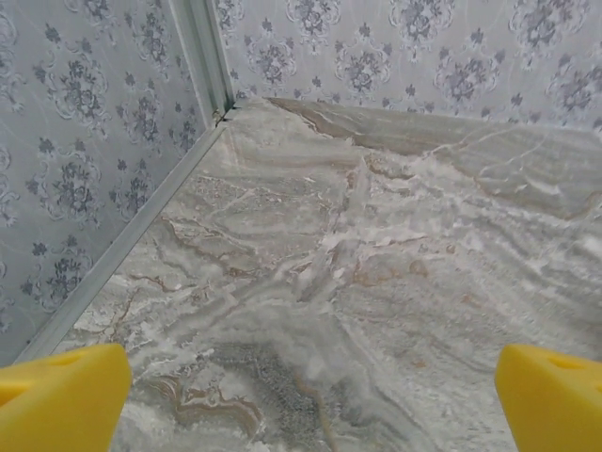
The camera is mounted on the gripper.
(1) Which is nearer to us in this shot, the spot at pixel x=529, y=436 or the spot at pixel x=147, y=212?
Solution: spot at pixel x=529, y=436
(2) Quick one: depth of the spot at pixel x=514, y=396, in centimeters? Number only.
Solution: 8.5
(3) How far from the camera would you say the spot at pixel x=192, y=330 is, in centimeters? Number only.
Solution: 26.2
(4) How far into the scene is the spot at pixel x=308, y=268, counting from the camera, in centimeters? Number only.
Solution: 29.1
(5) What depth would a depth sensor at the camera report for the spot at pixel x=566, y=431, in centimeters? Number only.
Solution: 6.9
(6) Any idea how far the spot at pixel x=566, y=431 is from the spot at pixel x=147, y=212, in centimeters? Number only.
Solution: 34.6
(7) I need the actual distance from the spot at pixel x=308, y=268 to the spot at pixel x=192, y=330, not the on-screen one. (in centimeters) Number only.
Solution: 9.7
